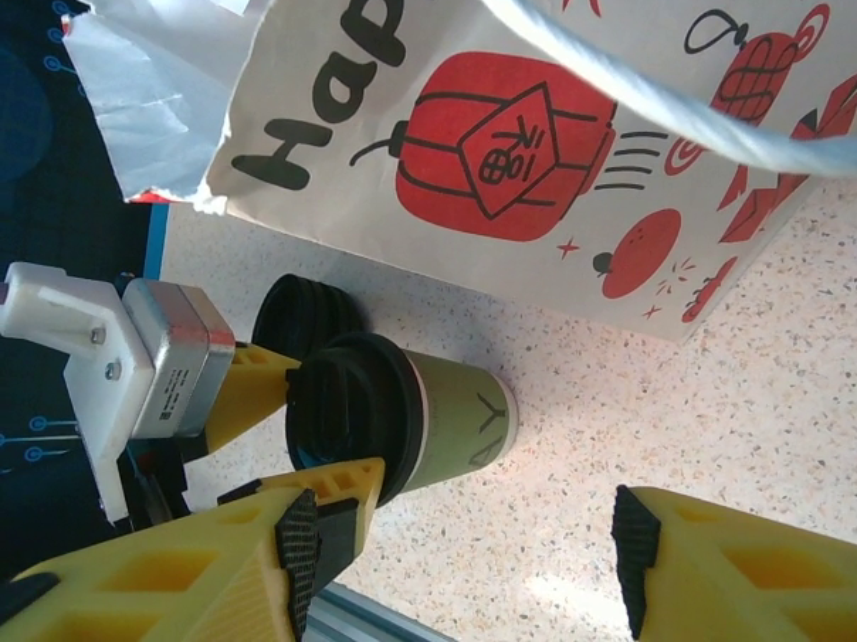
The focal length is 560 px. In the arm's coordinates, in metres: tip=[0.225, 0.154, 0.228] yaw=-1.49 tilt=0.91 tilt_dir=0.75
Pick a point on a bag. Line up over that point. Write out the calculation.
Bag: pixel (395, 132)
Going straight down, the gripper lands at: (755, 452)
Gap right in the image ≈ -0.013 m
Gap up in the image ≈ 0.072 m
Image right, in the arm's axes = (cos(yaw), sin(yaw)) = (cos(-1.49), sin(-1.49)) = (0.081, -0.997)
Image up, in the arm's axes = (-sin(yaw), cos(yaw)) = (0.997, 0.081)
Move = gap right × image right + gap up × image up = -0.013 × (0.081, -0.997) + 0.072 × (0.997, 0.081) = (0.071, 0.019) m
Target = tip + move = (0.225, 0.154) + (0.071, 0.019) = (0.296, 0.173) m
Length of the move = √(0.071² + 0.019²) = 0.073 m
Already lined up (within 0.02 m)? 0.073 ≥ 0.02, so no
